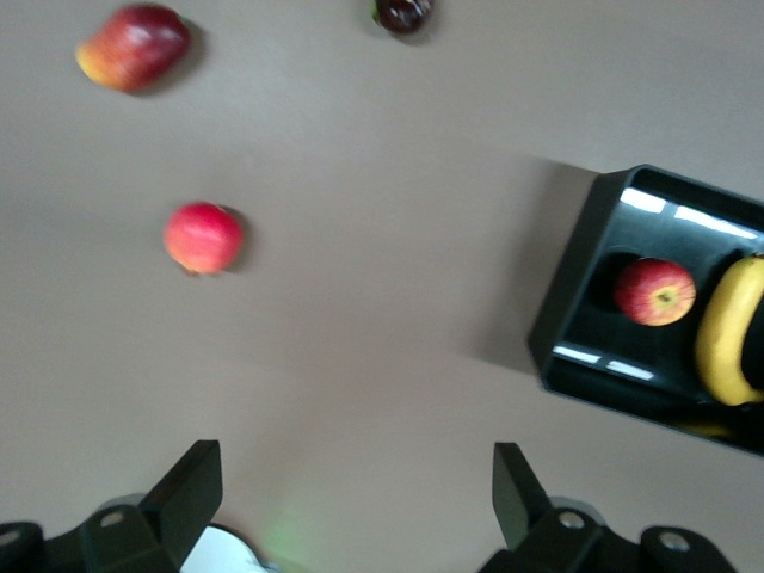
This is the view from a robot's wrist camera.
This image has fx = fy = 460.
Question: Which side of the apple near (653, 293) needs a block so the plain red pomegranate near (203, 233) can't slide sideways into it, left or right, from the camera's view?
Answer: left

Question: Approaching the apple to sweep it apart from the plain red pomegranate: come at it from the right or left, in camera terms?
Answer: left

